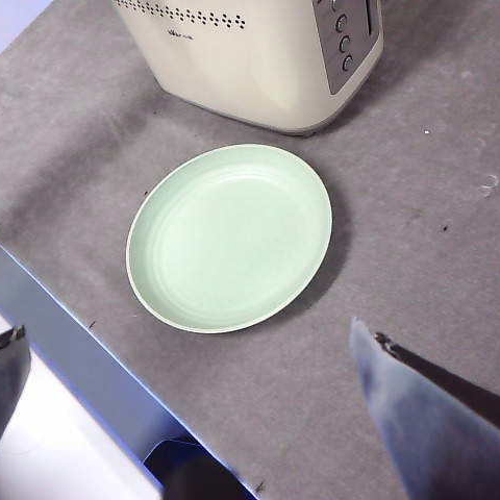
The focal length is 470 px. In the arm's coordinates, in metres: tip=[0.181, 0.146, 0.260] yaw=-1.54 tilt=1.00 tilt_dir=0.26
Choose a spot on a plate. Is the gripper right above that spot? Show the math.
Plate: at (229, 239)
Going straight down, the gripper lands at: (310, 475)
Offset right in the picture: about -0.049 m
Offset up in the picture: about 0.207 m
Picture right, in the arm's axes = (cos(yaw), sin(yaw)) = (cos(-1.54), sin(-1.54)) = (0.031, -1.000)
Picture up, in the arm's axes = (-sin(yaw), cos(yaw)) = (1.000, 0.031)
Move = offset right * picture right + offset up * picture up = -0.049 * (0.031, -1.000) + 0.207 * (1.000, 0.031) = (0.205, 0.055) m
Goal = tip + move = (0.181, 0.146) + (0.205, 0.055) = (0.386, 0.201) m
Distance to move = sqrt(0.205^2 + 0.055^2) = 0.212 m
Lined up (within 0.02 m)? 0.212 >= 0.02, so no
